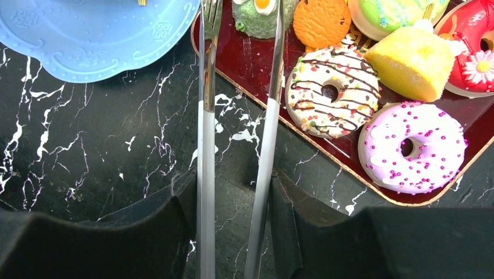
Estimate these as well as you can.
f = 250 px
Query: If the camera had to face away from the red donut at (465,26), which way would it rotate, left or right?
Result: left
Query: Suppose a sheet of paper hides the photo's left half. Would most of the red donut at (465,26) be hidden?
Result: no
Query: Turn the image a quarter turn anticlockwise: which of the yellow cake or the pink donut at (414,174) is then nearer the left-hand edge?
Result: the yellow cake
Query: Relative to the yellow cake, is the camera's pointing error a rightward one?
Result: no
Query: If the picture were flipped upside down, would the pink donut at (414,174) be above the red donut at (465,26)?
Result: yes
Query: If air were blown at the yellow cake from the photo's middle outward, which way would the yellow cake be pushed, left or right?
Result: right
